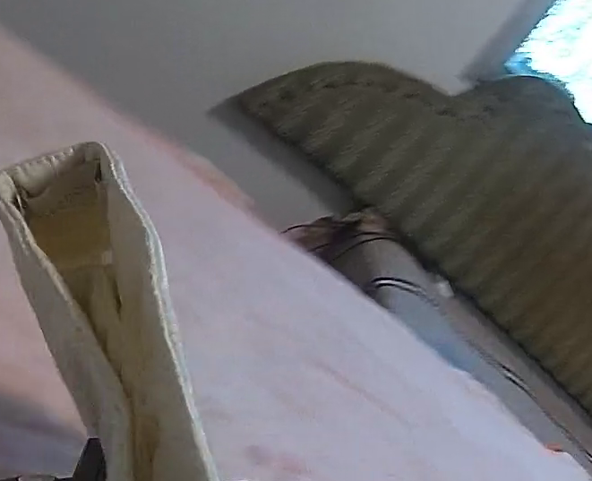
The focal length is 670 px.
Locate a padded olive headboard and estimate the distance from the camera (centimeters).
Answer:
(518, 236), 166.3 centimeters

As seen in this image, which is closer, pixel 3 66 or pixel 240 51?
pixel 3 66

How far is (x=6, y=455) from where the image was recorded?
27.1 cm

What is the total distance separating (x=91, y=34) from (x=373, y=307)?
0.959 meters

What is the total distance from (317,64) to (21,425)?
1313 millimetres

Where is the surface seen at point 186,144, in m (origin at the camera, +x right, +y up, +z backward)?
(-0.252, 0.226, -1.547)

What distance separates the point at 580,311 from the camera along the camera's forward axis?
176.4 cm

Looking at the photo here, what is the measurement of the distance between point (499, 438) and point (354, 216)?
743mm

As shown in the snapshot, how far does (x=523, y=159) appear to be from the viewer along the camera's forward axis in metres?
1.590

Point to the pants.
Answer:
(106,271)

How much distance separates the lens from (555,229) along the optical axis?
1.665m

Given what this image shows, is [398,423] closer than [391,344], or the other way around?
[398,423]

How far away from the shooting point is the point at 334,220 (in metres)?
1.522

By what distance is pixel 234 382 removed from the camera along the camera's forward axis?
0.497m

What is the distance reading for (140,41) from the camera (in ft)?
4.748

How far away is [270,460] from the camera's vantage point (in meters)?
0.454

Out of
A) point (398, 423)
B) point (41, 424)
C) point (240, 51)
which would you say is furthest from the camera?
point (240, 51)

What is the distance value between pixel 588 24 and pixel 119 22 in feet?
3.866

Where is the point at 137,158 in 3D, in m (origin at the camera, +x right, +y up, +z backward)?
(-0.159, 0.084, -0.664)
